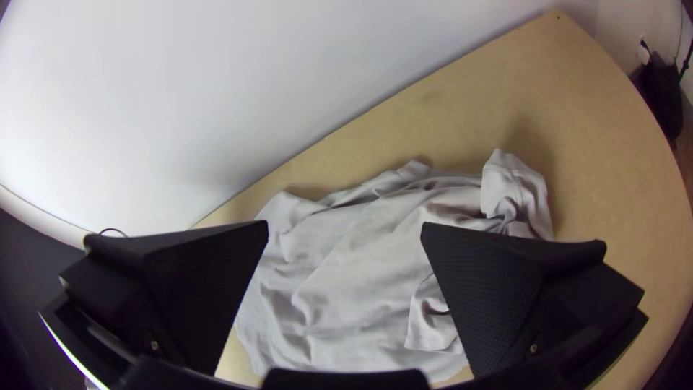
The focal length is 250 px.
[request] distance from camera to point [387, 153]? Round it.
[reply] ~36 cm
[request] How far does point [436, 101] lie from the point of view of this shot? Round it.
[reply] ~34 cm
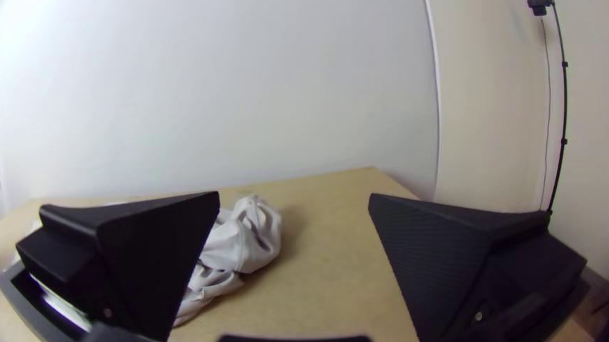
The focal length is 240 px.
[request] distance from camera to point [252, 153]? Round it.
[reply] ~58 cm
[request] How far does point [345, 318] lie from the point of view of this shot? Round it.
[reply] ~20 cm
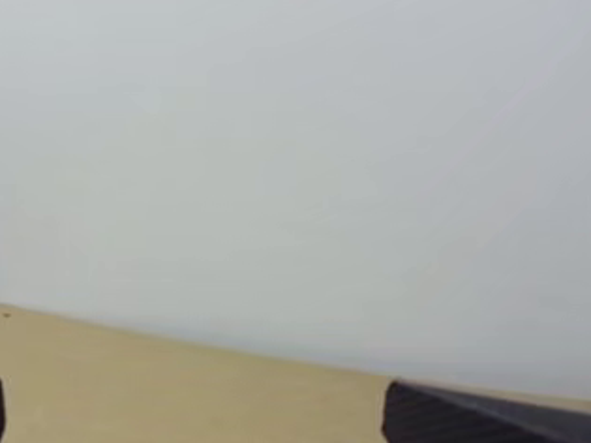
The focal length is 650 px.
[request] distance from camera to point [197, 55]? Round it.
[reply] ~54 cm
[request] How far does point [252, 181] lie from the point of view of this shot? Round it.
[reply] ~56 cm
